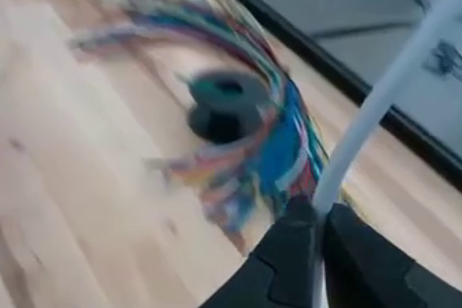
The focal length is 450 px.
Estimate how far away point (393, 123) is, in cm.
45.9
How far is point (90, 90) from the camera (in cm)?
38.8
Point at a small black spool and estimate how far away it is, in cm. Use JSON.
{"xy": [230, 94], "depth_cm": 38.1}
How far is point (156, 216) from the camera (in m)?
0.306
